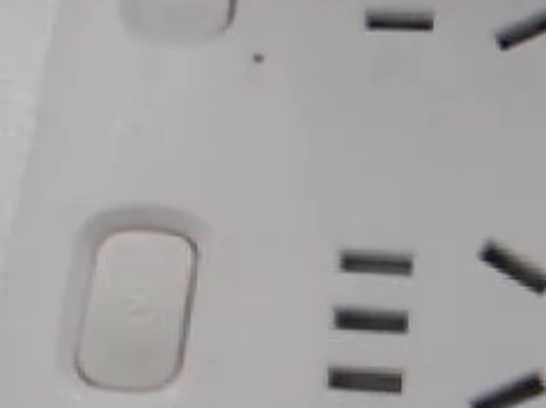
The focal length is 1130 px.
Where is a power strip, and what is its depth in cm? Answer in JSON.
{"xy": [322, 397], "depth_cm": 11.2}
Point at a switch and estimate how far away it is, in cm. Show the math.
Location: (134, 328)
Endpoints: (123, 391), (149, 232)
Span in the image = sqrt((149 - 123)^2 + (391 - 232)^2) = 161 px
True span ≈ 1.7 cm
Depth = focal length * true span / span in the image = 1130 * 1.7 / 161 = 11.9 cm
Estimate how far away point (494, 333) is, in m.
0.113
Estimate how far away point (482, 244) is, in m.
0.116
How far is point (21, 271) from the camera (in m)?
0.122
